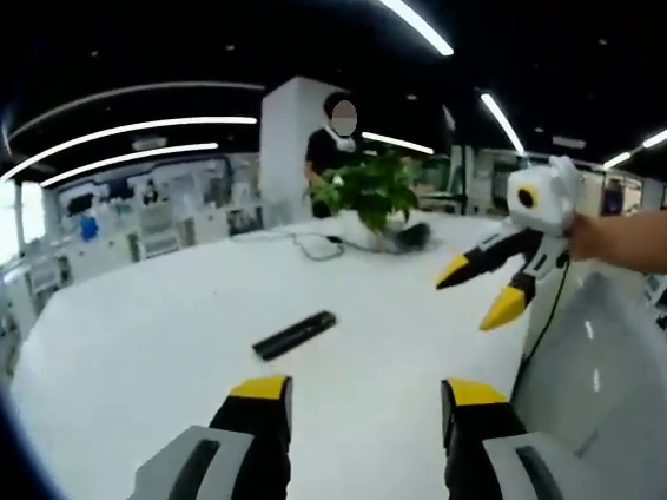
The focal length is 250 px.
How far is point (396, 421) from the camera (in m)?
0.22
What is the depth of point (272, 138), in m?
2.96
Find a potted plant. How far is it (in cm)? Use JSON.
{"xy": [371, 197], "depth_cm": 77.4}
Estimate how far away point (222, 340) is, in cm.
34.4
